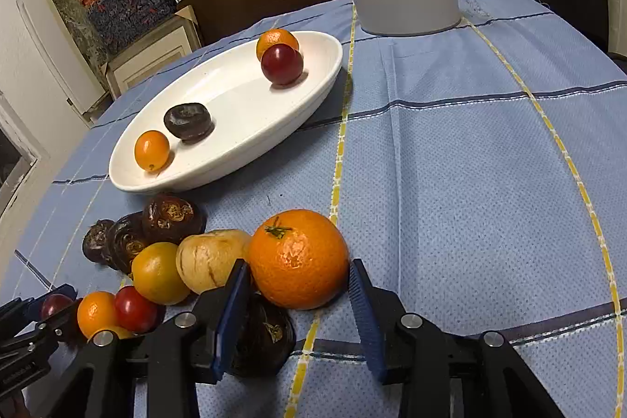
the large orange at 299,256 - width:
41 mm.
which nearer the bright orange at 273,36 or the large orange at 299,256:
The large orange.
